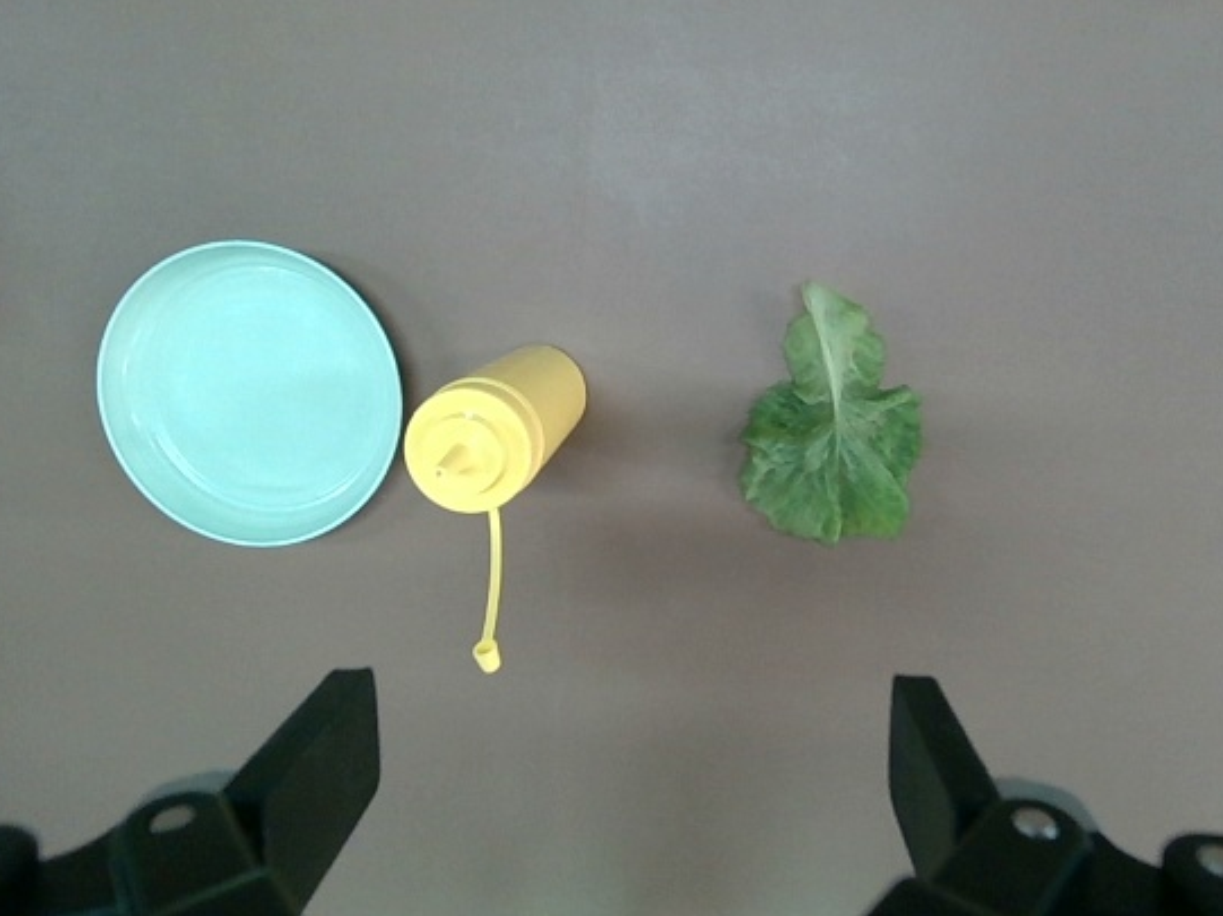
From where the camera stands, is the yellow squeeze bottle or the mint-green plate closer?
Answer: The yellow squeeze bottle.
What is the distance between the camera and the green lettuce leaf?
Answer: ~55.6 cm.
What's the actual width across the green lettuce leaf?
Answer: ~10.8 cm.
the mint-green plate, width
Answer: ~19.5 cm.
